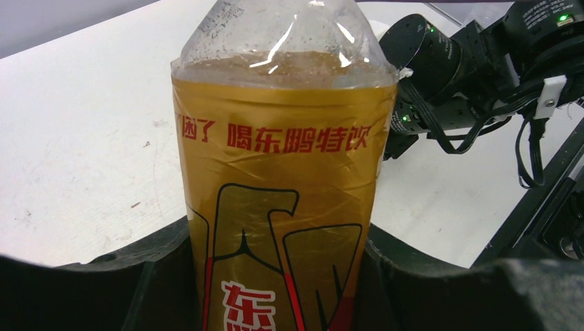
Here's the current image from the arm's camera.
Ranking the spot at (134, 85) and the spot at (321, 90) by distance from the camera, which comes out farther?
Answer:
The spot at (134, 85).
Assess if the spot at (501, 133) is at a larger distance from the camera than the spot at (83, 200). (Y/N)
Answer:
Y.
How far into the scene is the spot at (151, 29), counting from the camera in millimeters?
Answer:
Somewhere near 539 millimetres.
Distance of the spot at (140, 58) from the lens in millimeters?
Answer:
It's 502 millimetres away.
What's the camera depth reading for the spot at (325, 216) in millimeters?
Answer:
Roughly 74 millimetres.
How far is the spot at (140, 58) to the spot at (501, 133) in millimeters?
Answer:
I'd say 629 millimetres.
